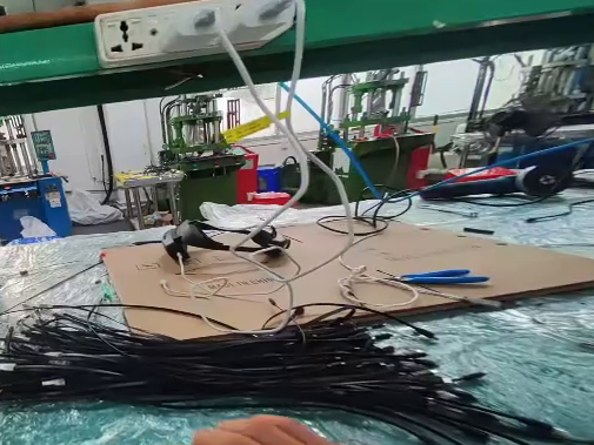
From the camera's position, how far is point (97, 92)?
0.557 m

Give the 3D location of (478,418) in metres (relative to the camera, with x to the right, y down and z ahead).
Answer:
(0.155, 0.249, 0.458)

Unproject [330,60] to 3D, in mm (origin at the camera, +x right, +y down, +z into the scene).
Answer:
(30, -268, 569)

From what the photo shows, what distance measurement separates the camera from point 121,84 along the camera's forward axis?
0.559 metres

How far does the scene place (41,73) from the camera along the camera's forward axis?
1.047 ft

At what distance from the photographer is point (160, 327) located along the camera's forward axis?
0.523 metres

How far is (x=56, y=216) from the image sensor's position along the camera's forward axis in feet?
10.090

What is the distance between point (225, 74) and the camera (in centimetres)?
64.4

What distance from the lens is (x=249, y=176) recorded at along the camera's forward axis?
4.053 m

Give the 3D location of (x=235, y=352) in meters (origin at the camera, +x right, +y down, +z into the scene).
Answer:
(-0.063, 0.218, 0.477)

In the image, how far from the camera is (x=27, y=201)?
9.942 feet

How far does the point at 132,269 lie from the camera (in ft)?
2.541
